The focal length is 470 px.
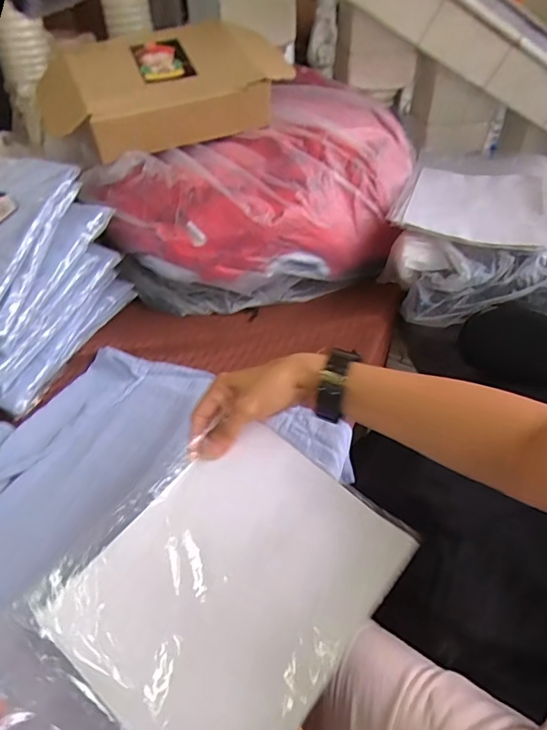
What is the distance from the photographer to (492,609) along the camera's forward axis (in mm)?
511

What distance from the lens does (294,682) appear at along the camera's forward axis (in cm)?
36.3

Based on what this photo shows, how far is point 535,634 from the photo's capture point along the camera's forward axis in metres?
0.496

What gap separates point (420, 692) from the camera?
0.478 meters

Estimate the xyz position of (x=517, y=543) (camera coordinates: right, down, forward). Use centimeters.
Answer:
(26.8, 19.6, 51.9)

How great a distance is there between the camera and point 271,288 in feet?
2.468

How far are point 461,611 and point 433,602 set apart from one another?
30 millimetres

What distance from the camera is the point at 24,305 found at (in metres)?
0.592

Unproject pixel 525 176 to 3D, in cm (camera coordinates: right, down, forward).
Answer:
(44.5, -33.2, 83.4)

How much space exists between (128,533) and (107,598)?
0.051 metres

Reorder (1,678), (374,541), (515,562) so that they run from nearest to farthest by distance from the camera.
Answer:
(1,678) < (374,541) < (515,562)

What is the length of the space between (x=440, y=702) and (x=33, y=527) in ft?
1.506

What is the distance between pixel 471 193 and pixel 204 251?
0.482m

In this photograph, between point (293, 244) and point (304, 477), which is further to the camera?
point (293, 244)

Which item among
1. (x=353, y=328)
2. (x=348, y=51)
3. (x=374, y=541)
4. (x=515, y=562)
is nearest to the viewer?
(x=374, y=541)

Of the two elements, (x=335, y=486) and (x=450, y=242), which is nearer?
(x=335, y=486)

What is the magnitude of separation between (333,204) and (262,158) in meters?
0.126

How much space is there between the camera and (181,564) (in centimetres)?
40.7

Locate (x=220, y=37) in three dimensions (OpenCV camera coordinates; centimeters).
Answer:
(-8.2, -51.2, 73.9)

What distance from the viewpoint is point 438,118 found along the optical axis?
37.26 inches

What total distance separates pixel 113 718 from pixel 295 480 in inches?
9.00

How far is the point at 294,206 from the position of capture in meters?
0.680
